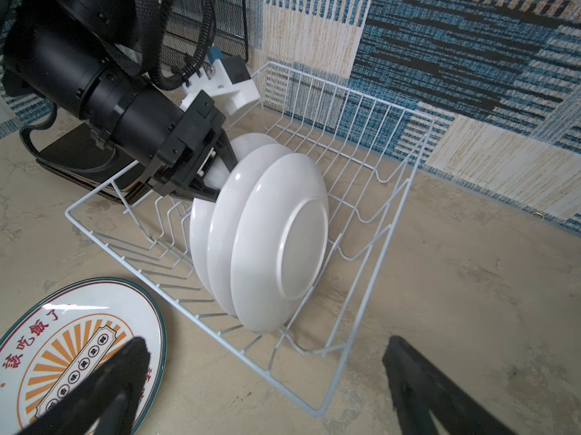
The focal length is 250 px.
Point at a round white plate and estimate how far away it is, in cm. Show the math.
Location: (279, 248)
Endpoints: (259, 332), (301, 154)
Apparent size = √((301 − 259)² + (332 − 154)²) = 183 px
Physical size ≈ 18.1 cm
Depth = focal length × physical size / apparent size = 250 × 18.1 / 183 = 24.7 cm
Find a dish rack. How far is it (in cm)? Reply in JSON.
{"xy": [337, 124], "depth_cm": 57.6}
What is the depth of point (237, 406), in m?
0.281
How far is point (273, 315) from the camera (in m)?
0.255
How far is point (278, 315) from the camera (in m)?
0.263
